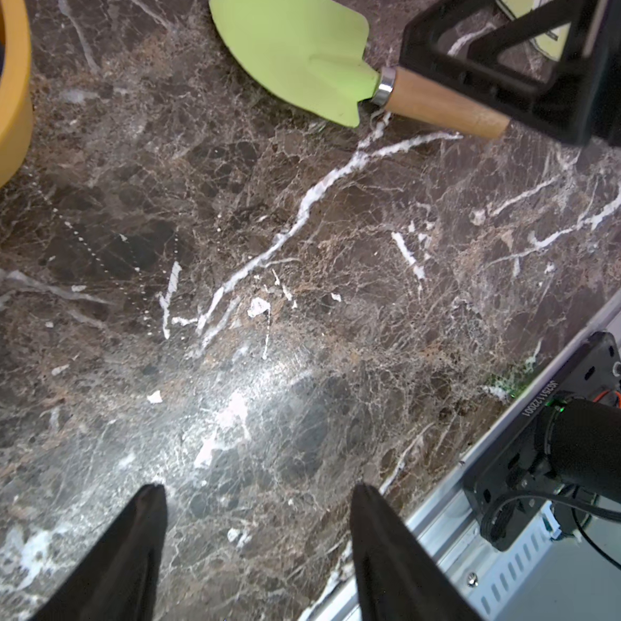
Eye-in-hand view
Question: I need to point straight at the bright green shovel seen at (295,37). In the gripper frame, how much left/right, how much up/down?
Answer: Right 2 cm / up 12 cm

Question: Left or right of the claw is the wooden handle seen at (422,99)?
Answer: Right

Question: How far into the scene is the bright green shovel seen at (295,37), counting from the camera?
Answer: 20 cm

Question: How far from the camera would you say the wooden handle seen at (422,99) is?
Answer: 20 cm

